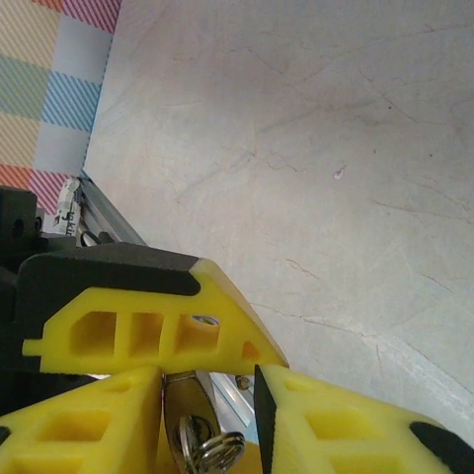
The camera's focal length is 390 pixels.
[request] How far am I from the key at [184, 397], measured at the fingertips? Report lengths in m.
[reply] 0.006
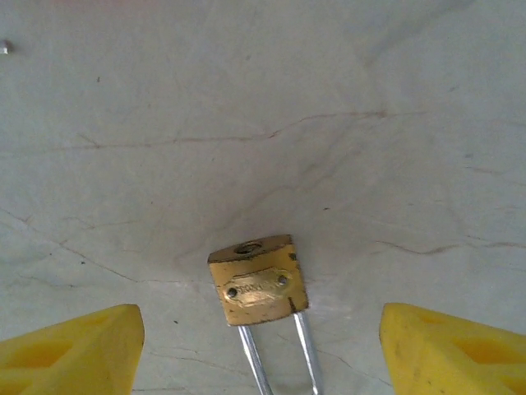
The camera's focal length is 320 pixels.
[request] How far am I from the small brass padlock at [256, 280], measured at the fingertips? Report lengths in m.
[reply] 0.017
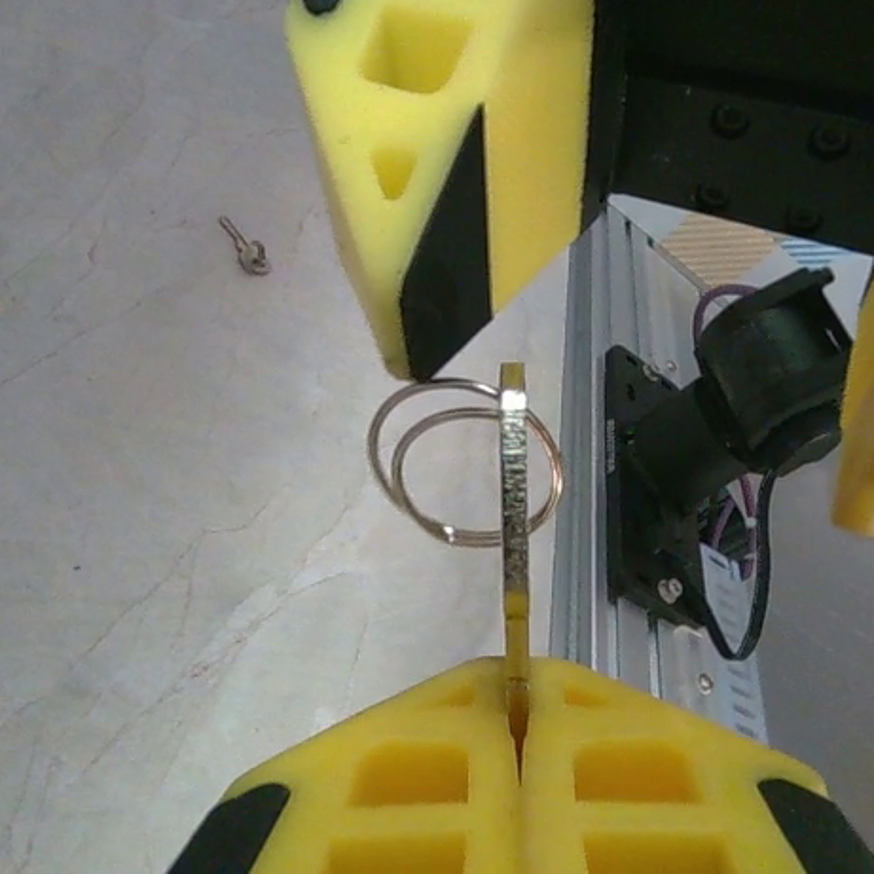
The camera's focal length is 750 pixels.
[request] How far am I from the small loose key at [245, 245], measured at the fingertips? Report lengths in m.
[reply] 0.309
